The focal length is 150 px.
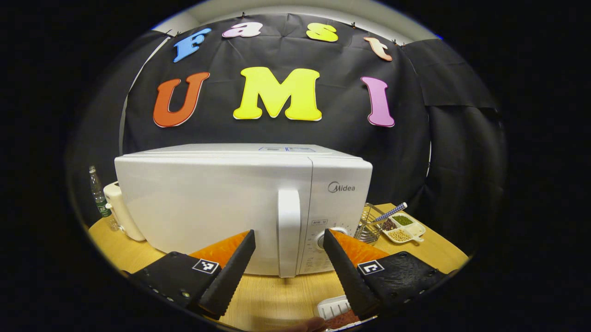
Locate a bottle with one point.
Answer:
[97,196]

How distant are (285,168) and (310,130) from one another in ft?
1.591

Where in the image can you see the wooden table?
(272,299)

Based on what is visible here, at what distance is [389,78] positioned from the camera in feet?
1.888

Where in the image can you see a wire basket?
[369,226]

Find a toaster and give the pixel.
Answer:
(121, 212)

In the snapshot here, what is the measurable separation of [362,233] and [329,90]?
0.645m

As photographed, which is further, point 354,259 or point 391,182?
point 391,182

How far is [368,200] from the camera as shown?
0.683 m

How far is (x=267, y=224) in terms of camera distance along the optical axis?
0.158 meters

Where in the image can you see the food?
(339,313)

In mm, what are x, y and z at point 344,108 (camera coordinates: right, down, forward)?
(229, -308, 588)

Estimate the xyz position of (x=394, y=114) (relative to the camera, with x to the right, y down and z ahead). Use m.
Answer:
(0.549, -0.335, 0.618)

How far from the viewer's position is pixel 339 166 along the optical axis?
15.1 cm

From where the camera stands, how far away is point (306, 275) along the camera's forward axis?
21.0 centimetres

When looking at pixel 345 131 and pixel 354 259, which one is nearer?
pixel 354 259

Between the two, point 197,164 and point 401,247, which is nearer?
point 197,164

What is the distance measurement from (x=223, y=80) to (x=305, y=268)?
775 mm

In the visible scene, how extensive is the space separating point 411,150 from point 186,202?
3.264ft

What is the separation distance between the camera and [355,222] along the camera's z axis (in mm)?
172

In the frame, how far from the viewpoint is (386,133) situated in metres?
0.632

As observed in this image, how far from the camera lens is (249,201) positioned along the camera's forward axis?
14.9 centimetres
